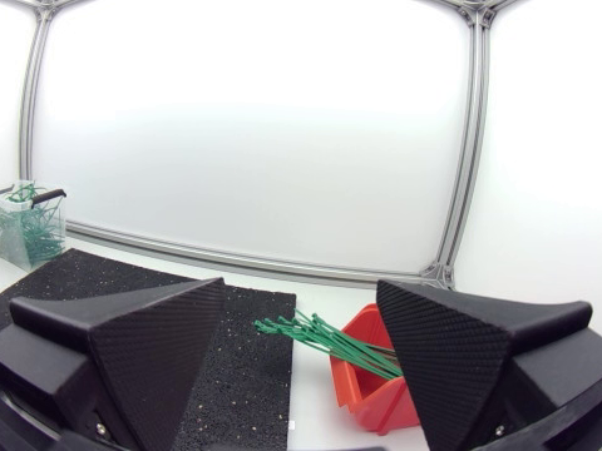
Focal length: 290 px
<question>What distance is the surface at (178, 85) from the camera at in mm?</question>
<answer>About 584 mm.</answer>
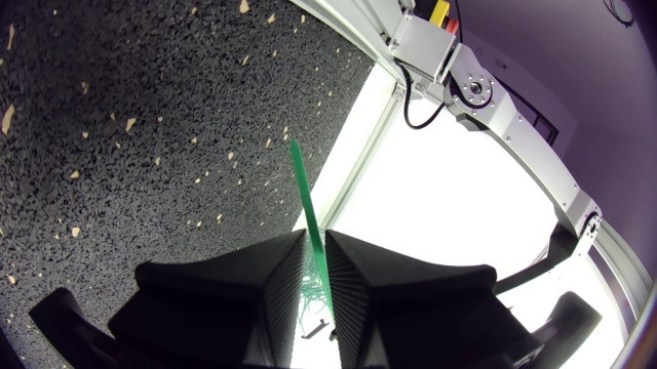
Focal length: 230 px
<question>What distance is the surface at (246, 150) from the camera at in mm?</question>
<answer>About 156 mm.</answer>
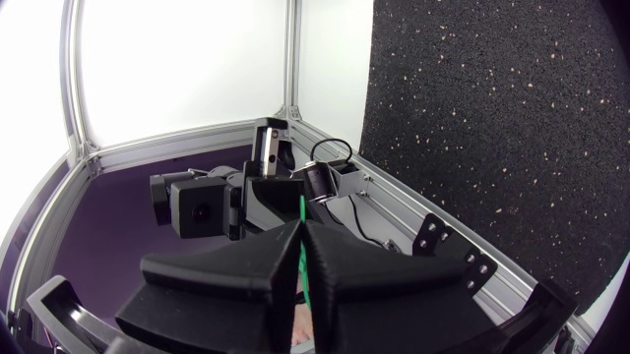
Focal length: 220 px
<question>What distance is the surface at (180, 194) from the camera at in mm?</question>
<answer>About 154 mm.</answer>
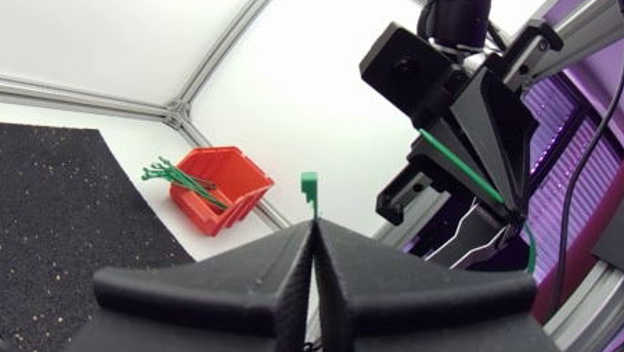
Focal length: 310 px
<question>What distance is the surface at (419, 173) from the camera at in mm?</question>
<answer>About 191 mm.</answer>
